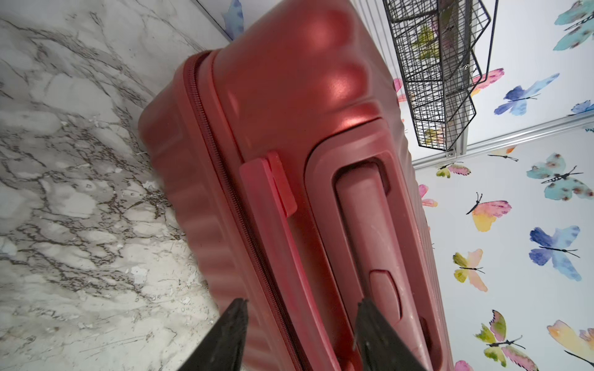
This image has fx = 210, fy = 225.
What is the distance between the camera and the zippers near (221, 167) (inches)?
Around 5.8 in
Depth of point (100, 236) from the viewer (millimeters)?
Around 194 mm
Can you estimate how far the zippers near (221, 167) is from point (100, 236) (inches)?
Around 5.9 in
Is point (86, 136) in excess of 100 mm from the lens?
Yes
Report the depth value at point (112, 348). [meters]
Around 0.184 m
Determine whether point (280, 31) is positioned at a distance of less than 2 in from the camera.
No
